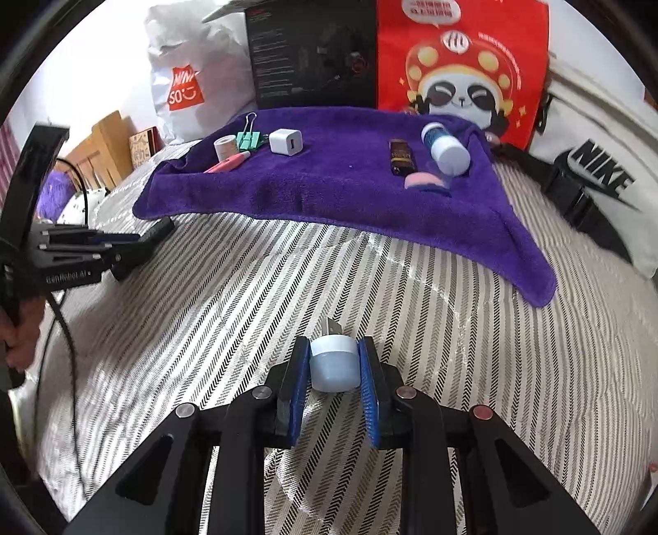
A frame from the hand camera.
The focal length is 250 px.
**How much distance separates the camera from pixel column 510, row 321? [centimeters] Answer in JSON.**
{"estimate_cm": 13}

**How much distance separates the camera from pixel column 508, row 320? [centimeters] Answer in JSON.**
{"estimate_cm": 13}

**How much distance separates the camera from pixel column 454, row 406? [centimeters] Answer in JSON.**
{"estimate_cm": 10}

**How much distance separates the camera from pixel column 520, row 369? [centimeters] Answer in JSON.**
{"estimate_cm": 11}

